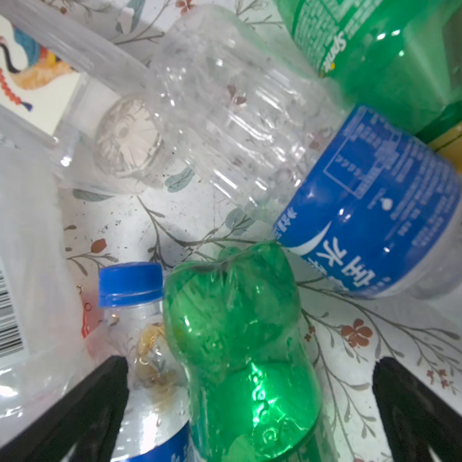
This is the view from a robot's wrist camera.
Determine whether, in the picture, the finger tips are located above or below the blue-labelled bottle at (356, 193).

Below

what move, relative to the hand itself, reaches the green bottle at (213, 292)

14 mm to the left, 20 mm up, 18 mm forward

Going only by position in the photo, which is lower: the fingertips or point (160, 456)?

Point (160, 456)

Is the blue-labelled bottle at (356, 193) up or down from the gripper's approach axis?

Up

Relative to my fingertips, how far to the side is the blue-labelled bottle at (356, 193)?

35 mm to the right

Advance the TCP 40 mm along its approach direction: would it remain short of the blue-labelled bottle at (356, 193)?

No

